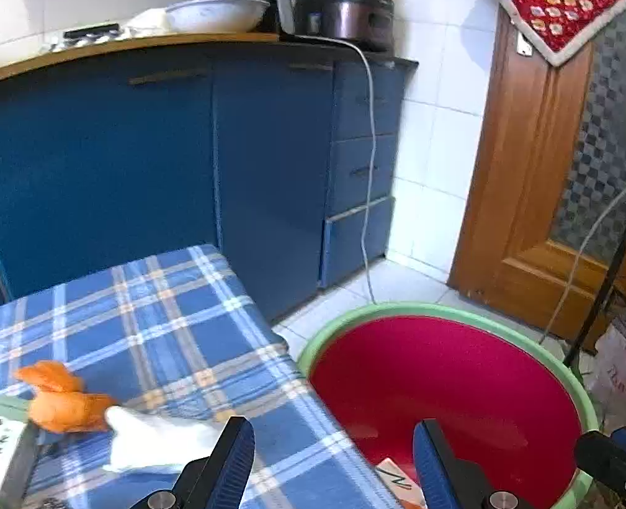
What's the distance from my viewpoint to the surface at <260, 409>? Approx. 217 mm
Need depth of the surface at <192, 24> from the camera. Approx. 630 mm
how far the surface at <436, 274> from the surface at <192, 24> Approx. 1180 mm
